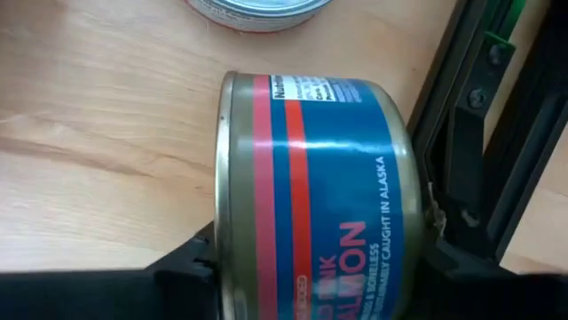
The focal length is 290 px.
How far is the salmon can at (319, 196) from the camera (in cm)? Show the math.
Actual span ≈ 4.9 cm
Opposite edges: (216, 195), (420, 198)
Span in pixels = √((420 - 216)² + (198 - 195)²) = 204 px
Depth = focal length · actual span / span in pixels = 290 · 4.9 / 204 = 7.0 cm
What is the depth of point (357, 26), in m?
0.14
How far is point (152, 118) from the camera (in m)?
0.13
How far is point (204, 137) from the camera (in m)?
0.14
